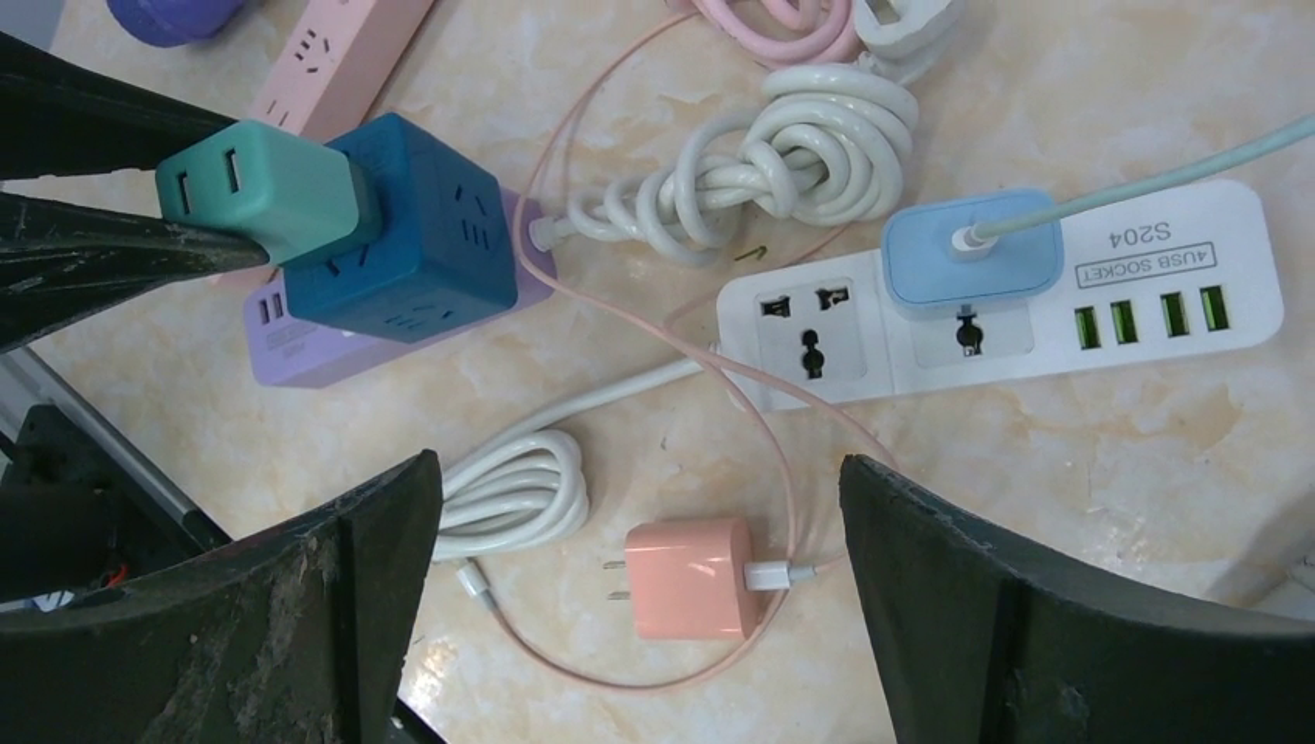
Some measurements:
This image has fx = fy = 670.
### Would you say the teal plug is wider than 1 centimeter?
yep

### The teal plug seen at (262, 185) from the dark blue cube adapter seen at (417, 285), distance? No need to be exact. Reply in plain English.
Around 6 centimeters.

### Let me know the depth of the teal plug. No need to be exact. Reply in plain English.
Depth: 17 centimeters.

